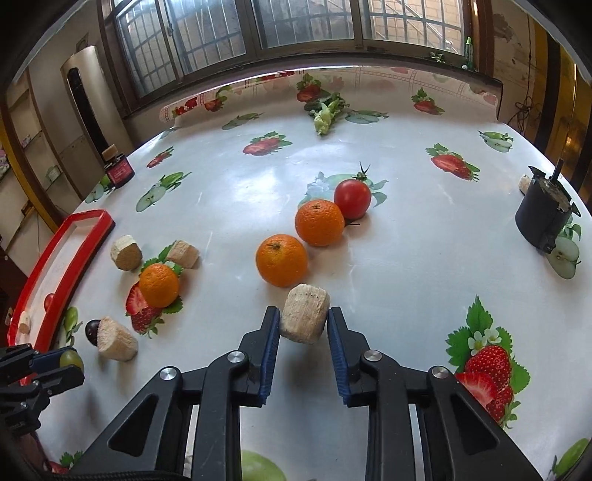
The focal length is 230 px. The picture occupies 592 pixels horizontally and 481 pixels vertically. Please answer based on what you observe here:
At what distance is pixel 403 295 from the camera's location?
0.459ft

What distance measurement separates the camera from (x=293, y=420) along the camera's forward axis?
102 millimetres

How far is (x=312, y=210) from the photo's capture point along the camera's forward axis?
15.8 centimetres

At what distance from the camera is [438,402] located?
0.173 feet

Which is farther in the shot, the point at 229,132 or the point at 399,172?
the point at 229,132

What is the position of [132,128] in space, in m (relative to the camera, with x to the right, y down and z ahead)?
(-1.564, -1.170, 1.420)

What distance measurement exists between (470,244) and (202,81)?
1670 millimetres

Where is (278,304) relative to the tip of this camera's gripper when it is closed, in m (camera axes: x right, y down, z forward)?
(-0.017, -0.003, 0.020)

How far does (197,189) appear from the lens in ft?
0.857

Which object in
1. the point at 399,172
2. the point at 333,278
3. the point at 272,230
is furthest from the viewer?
the point at 399,172

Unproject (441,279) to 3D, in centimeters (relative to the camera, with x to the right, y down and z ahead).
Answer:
(10.0, 1.8, 14.1)

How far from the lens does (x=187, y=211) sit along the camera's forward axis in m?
0.235

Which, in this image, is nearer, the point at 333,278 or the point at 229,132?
the point at 333,278

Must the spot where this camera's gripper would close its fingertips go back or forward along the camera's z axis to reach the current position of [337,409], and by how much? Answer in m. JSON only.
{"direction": "back", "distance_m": 0.026}

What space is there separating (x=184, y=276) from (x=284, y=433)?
0.143 m

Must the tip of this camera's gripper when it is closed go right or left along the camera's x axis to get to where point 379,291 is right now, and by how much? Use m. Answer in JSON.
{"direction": "right", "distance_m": 0.050}

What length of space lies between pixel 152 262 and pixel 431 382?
9.36 inches

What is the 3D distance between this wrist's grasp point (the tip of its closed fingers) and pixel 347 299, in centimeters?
3.3

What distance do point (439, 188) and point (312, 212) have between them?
0.150m

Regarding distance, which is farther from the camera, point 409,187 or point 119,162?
point 119,162

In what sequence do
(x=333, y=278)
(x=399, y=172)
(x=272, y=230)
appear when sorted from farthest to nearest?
(x=399, y=172), (x=272, y=230), (x=333, y=278)

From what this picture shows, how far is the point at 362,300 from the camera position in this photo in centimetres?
14.3

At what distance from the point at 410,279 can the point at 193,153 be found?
39.9 centimetres

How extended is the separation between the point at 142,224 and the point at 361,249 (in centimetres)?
26.2

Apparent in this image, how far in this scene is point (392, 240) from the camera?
0.169 meters

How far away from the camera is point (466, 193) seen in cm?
19.4

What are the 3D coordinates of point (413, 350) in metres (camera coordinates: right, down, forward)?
(0.067, 0.057, 0.116)
